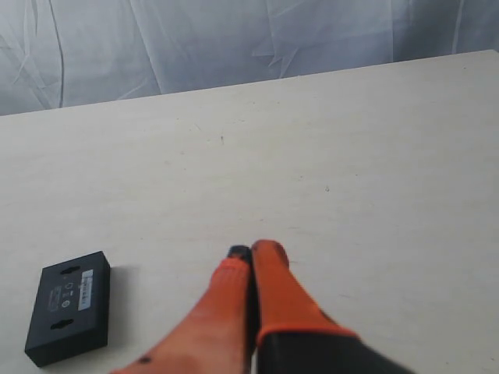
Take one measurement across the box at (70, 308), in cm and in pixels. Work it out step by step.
Real size ≈ 5.8 cm
Edge pixels: (33, 308), (108, 310)
Size in the image = √((108 - 33)² + (310 - 308)²) = 75 px
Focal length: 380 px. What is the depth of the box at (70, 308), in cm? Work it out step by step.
Depth = focal length · real size / size in the image = 380 · 5.8 / 75 = 29.4 cm
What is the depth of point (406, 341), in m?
0.267
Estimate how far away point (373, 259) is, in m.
0.326
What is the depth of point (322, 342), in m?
0.068
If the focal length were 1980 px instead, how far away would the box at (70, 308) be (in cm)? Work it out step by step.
Depth = focal length · real size / size in the image = 1980 · 5.8 / 75 = 153.1 cm
